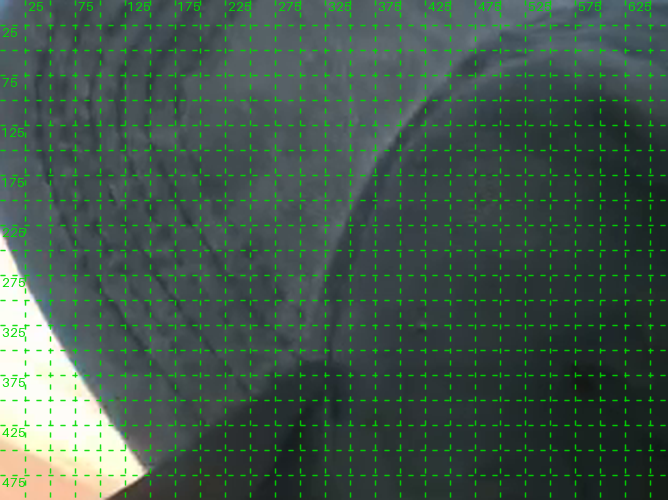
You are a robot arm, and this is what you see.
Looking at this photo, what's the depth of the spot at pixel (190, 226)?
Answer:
approximately 13.4 centimeters
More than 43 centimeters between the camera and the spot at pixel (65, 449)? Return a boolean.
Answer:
false
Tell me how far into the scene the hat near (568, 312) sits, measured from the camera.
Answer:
approximately 11.4 centimeters
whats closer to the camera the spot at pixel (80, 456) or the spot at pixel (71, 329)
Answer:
the spot at pixel (71, 329)
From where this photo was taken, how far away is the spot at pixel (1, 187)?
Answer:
approximately 13.3 centimeters
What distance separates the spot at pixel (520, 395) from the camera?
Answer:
approximately 11.4 centimeters
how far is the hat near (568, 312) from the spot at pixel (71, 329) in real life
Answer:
approximately 8.9 centimeters
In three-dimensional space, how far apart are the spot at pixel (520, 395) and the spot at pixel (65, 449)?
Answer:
approximately 14.3 centimeters
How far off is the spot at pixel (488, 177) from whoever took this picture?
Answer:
approximately 11.6 centimeters
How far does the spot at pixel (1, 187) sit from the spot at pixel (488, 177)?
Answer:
approximately 8.9 centimeters
